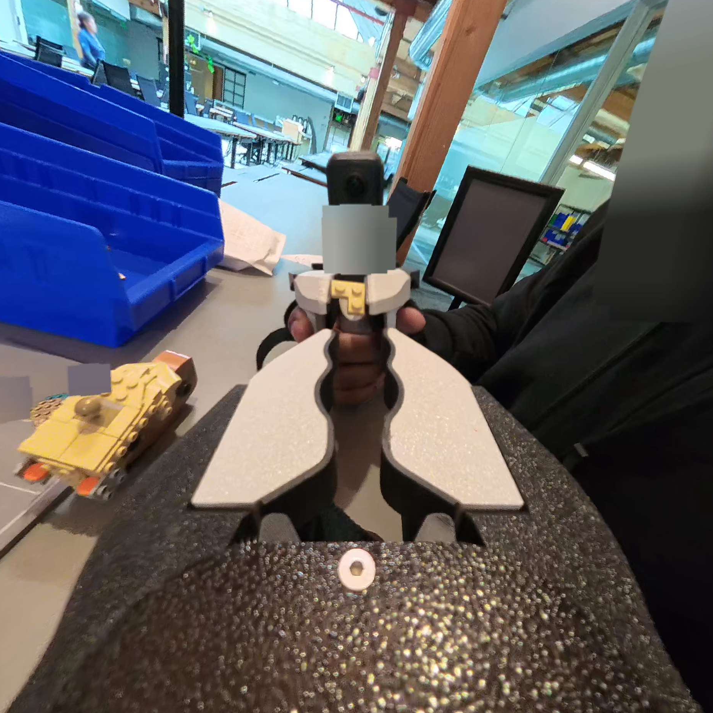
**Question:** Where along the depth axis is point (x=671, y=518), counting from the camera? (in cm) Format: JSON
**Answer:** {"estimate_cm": 16.8}

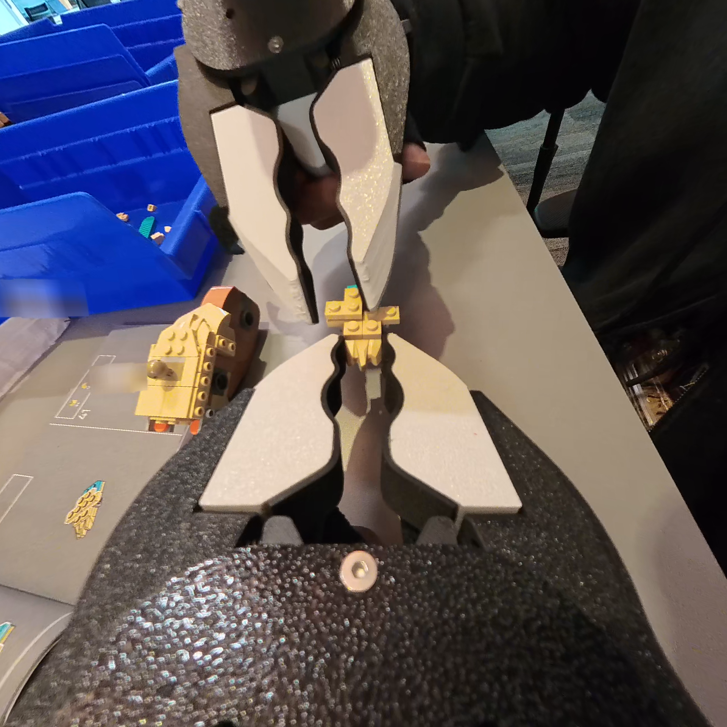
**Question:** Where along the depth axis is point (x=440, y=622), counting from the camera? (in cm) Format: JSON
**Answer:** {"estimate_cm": 4.4}

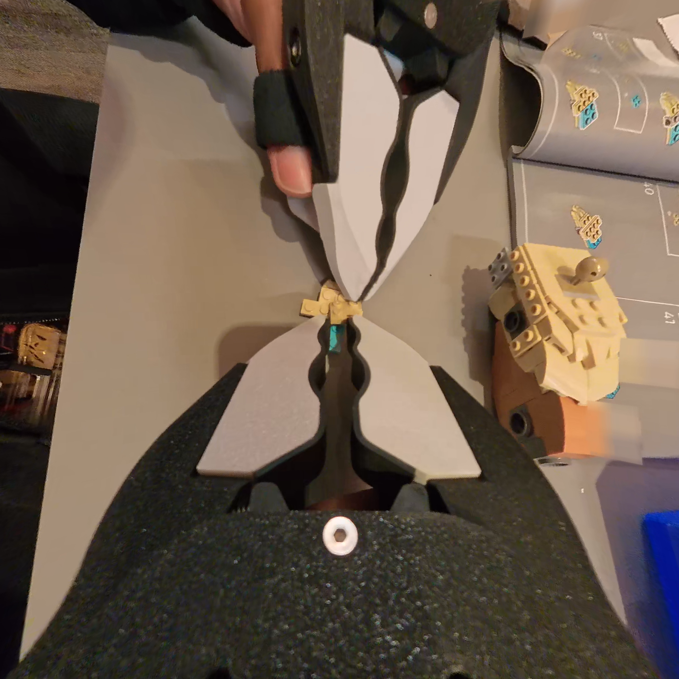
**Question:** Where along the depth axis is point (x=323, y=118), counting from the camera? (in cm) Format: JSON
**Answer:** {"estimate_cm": 9.3}

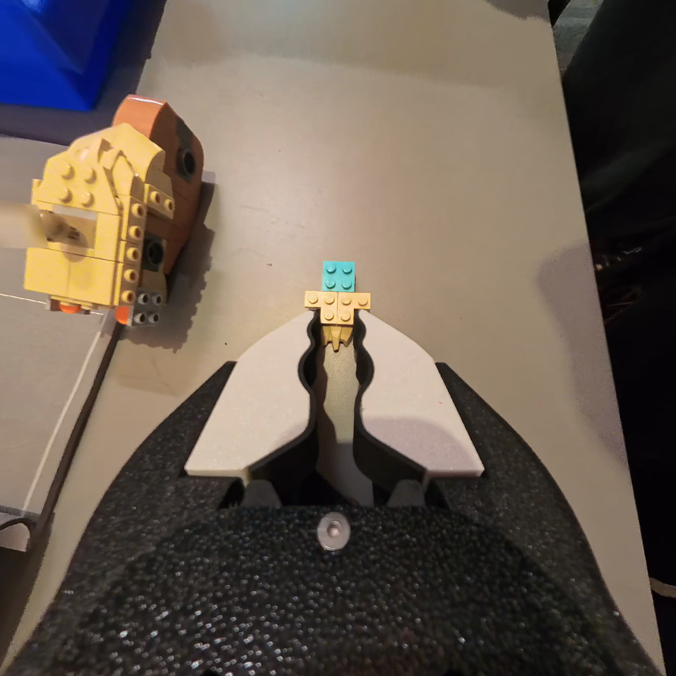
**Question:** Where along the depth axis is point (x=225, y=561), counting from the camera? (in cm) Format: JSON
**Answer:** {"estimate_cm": 4.5}

